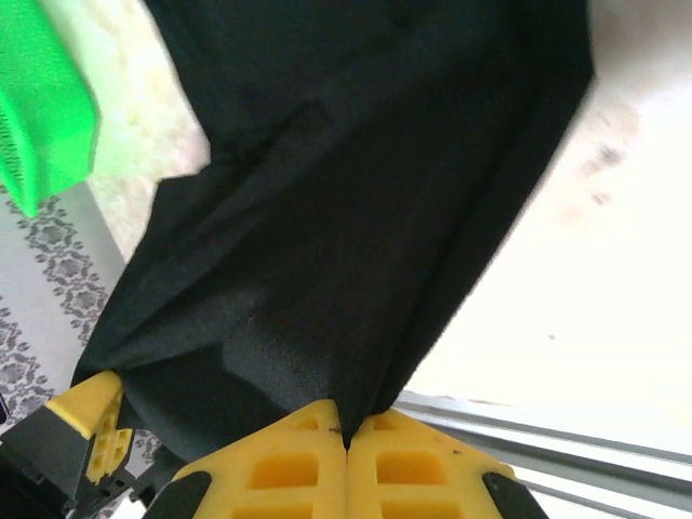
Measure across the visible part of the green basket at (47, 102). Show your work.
Real size: about 21.7 cm
Opposite edges: (48, 22), (48, 197)
Size in the image = 197 - 22 = 175 px
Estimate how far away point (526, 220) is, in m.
0.198
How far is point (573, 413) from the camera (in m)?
0.221
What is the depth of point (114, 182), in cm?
58.3
